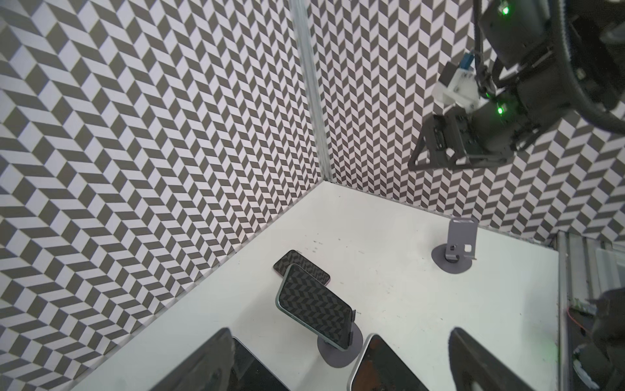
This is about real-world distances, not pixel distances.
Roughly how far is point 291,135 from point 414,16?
42.8cm

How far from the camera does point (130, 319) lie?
0.489 meters

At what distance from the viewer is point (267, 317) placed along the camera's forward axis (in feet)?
1.539

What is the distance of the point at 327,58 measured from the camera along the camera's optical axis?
0.644 metres

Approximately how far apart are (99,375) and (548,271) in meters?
0.934

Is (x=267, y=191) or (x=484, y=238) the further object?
(x=267, y=191)

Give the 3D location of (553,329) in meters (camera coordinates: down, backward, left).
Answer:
(0.190, -0.382, -0.383)

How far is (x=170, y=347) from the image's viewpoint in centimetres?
44.9

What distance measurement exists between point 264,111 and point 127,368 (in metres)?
0.621

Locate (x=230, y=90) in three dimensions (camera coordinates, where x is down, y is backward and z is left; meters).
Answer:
(-0.279, -0.528, 0.254)

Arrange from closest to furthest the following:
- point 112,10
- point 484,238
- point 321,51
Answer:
point 112,10 → point 484,238 → point 321,51

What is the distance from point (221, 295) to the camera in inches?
20.73

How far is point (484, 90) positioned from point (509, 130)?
2.35 inches

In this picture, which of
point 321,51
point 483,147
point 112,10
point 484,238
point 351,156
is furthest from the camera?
point 351,156

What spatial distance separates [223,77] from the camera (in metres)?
0.507

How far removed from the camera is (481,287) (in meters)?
0.457

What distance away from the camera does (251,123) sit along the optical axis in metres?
0.594

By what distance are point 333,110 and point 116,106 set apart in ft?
1.753

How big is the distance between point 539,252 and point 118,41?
0.907m

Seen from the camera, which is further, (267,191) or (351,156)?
(351,156)

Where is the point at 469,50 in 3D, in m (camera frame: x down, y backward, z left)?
(-0.321, -0.458, -0.279)

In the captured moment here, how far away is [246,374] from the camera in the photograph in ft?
0.926

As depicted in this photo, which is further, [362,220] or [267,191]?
[267,191]
